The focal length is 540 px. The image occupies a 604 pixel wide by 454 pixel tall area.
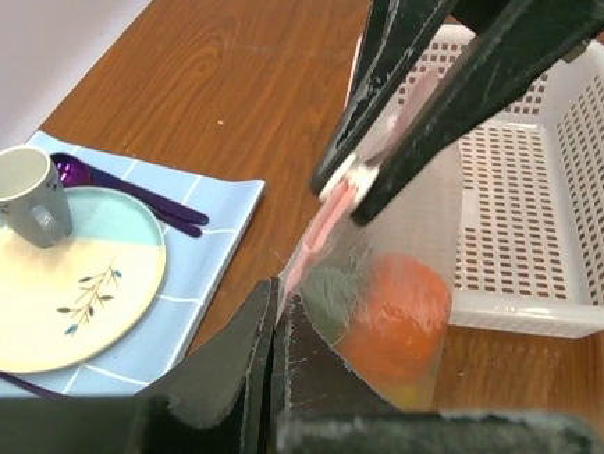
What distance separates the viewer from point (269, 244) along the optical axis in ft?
1.810

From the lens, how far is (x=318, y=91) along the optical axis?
0.696 meters

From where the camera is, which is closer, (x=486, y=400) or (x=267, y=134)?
(x=486, y=400)

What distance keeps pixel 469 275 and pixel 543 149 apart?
7.85 inches

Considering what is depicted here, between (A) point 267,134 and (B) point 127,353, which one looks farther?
(A) point 267,134

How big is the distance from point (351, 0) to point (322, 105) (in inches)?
9.91

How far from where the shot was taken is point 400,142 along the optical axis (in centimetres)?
13.6

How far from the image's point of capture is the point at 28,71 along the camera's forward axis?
66.1cm

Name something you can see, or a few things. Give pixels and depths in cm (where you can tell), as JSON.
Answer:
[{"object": "pink strip", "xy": [326, 215]}, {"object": "blue mat", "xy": [215, 213], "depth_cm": 57.3}, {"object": "plate", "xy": [57, 279], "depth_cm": 52.7}]

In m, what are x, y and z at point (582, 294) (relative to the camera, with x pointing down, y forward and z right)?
(0.061, 0.486, 0.253)

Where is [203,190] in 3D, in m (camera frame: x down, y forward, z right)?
(-0.041, 0.597, -0.108)

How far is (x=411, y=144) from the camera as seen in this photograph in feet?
0.436

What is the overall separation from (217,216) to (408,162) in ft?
1.478

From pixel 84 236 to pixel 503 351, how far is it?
0.418 meters

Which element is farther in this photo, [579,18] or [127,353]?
[127,353]

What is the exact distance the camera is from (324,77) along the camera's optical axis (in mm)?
712

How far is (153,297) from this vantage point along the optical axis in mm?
509

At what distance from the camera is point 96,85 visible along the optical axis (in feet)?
2.375
